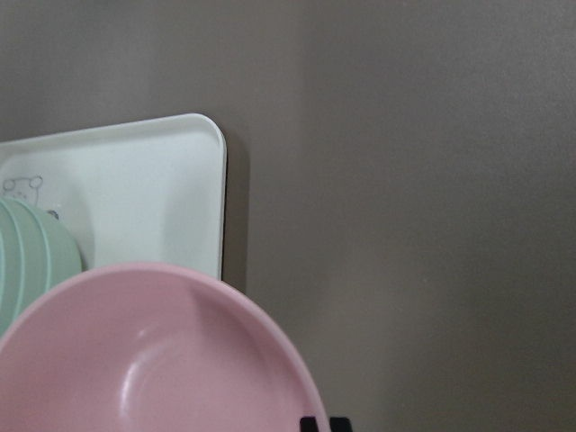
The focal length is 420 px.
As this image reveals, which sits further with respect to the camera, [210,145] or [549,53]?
[210,145]

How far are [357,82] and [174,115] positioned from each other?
0.539ft

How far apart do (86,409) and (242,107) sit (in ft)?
0.781

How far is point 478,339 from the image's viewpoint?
0.249 metres

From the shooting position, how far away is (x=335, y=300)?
0.287 meters

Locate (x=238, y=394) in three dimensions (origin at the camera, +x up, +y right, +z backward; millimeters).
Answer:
(-81, -23, -186)

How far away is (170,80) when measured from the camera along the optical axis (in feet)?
1.227

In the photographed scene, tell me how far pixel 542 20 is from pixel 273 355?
0.261 metres

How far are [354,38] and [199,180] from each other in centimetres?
16.4

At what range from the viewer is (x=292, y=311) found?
298 mm

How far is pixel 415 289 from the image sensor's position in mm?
268

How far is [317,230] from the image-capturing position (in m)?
0.299

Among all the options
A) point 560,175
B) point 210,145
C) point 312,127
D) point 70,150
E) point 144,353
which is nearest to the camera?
point 144,353

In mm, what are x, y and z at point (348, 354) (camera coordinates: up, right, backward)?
(-93, 40, -278)

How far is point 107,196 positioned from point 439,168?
11.28 inches

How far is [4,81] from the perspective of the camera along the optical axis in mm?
470

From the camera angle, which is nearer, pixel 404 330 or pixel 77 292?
pixel 77 292

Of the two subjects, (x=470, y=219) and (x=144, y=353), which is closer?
(x=144, y=353)

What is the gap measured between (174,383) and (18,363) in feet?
0.214

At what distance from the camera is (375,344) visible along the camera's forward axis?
0.272 metres

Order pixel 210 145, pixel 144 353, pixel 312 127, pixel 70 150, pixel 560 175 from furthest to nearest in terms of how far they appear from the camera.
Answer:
1. pixel 70 150
2. pixel 210 145
3. pixel 312 127
4. pixel 560 175
5. pixel 144 353

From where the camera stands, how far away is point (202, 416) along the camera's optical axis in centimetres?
18.9

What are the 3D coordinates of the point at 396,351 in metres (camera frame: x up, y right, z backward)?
(-0.088, 0.069, -0.266)
